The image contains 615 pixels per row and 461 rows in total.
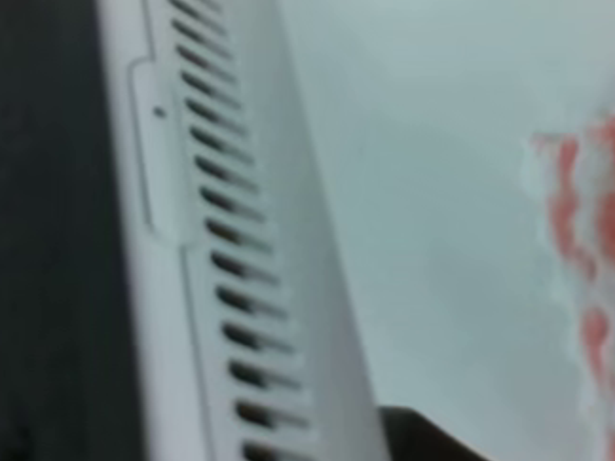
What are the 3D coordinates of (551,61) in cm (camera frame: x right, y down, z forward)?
(4.4, -3.1, 20.7)

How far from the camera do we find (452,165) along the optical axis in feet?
0.708

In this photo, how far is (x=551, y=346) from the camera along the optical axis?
203 millimetres

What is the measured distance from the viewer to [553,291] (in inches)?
8.02

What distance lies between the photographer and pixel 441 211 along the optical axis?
0.216 m

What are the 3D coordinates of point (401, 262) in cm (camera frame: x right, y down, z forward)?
(1.8, 0.6, 22.0)

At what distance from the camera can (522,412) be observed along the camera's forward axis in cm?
20.6

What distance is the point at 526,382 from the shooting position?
206 mm

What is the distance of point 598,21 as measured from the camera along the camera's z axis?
20.3 centimetres

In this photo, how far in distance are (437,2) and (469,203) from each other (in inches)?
1.55

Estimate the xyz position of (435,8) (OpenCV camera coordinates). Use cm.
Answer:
(2.4, -4.3, 22.0)

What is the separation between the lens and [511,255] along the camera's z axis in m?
0.209

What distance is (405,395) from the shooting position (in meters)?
0.218
